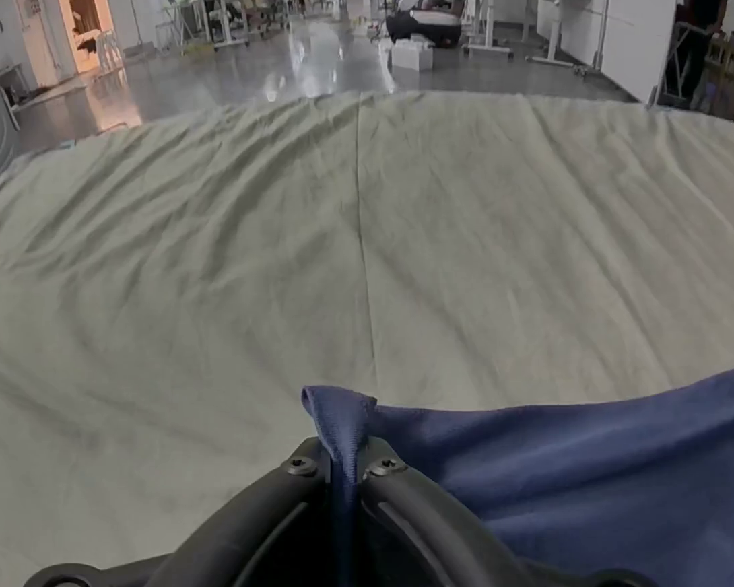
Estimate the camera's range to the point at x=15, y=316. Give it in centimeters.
27.9
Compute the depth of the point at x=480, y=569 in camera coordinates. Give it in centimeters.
5.4
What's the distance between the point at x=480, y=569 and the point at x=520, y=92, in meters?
2.702
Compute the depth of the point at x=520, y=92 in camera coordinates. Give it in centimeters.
216.9
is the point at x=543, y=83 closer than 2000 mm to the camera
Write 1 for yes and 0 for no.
0
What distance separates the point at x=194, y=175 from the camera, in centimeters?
45.2
